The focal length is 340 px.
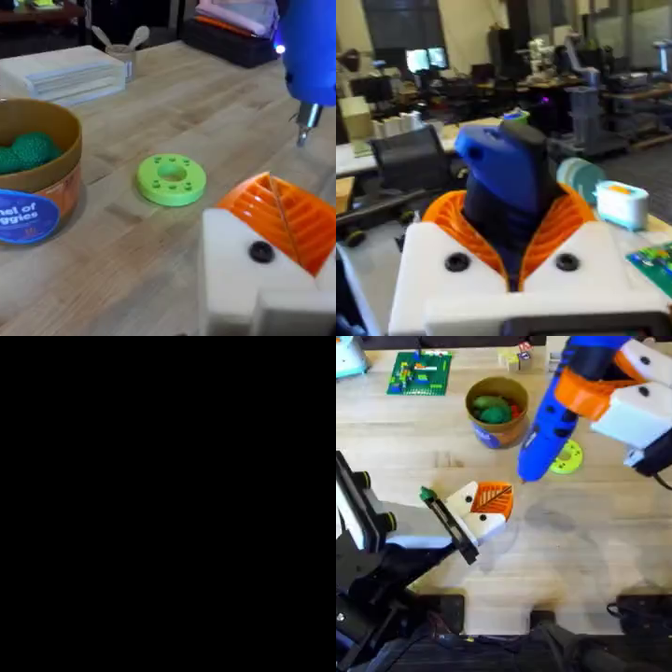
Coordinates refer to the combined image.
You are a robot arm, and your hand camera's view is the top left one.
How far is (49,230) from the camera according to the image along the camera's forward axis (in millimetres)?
348

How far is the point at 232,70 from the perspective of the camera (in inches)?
32.21

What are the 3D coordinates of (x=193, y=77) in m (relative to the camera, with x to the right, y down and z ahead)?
(0.057, -0.199, 0.752)

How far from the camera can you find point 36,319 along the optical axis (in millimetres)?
290

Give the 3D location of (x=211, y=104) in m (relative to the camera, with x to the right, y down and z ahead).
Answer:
(0.084, -0.121, 0.653)

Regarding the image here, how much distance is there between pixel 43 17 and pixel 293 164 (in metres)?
1.371

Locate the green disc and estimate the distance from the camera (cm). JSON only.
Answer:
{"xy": [172, 179], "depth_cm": 44.3}

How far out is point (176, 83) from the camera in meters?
0.718

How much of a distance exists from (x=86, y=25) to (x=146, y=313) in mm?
2307

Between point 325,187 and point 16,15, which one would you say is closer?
point 325,187

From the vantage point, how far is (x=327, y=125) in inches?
25.02

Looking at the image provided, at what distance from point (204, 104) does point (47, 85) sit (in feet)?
0.916

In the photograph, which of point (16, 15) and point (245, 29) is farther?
point (16, 15)

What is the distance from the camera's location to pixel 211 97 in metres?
0.681

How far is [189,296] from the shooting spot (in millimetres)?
319

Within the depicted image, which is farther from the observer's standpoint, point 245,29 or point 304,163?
point 245,29

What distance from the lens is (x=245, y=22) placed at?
2.704 ft

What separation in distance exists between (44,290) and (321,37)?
29.5cm
